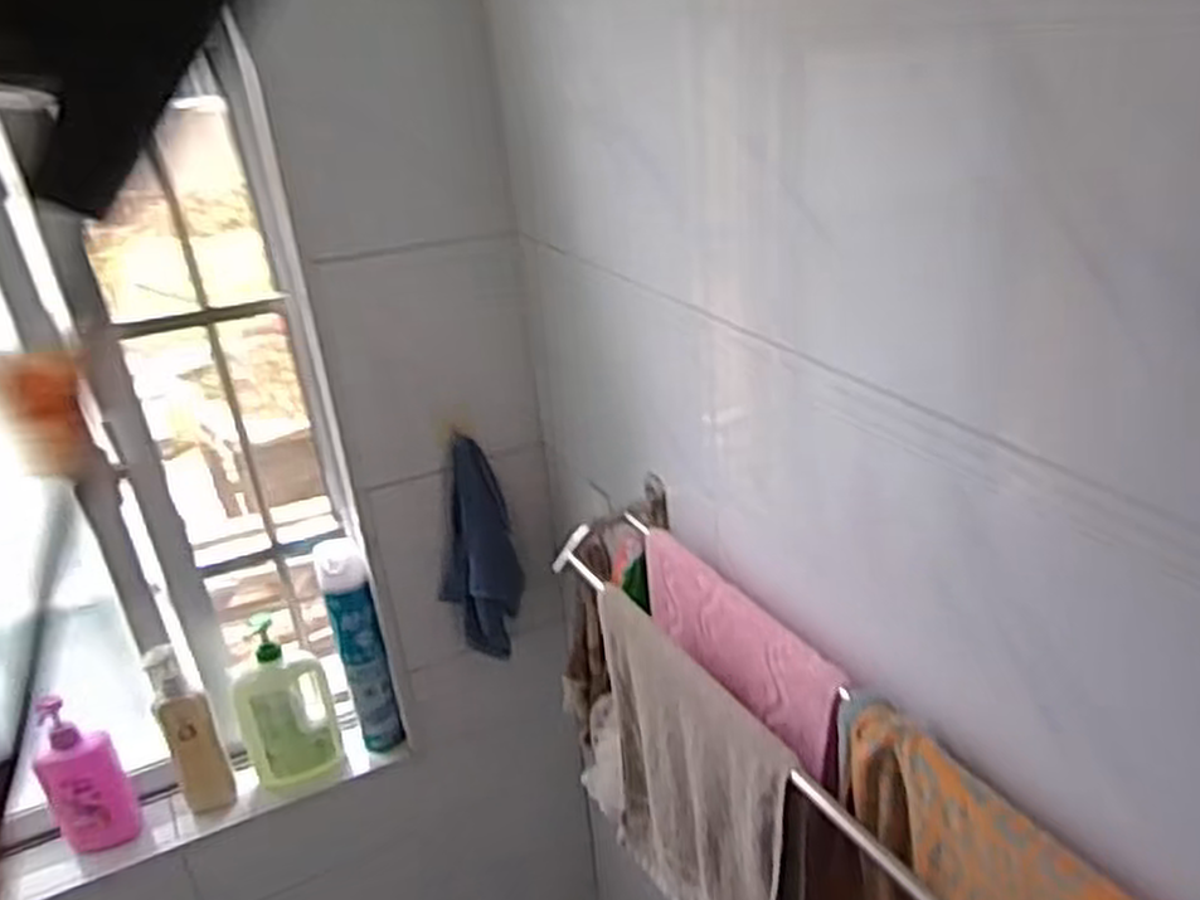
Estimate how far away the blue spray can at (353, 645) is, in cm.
145.7
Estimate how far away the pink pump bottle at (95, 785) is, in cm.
132.7
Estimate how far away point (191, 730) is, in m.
1.35
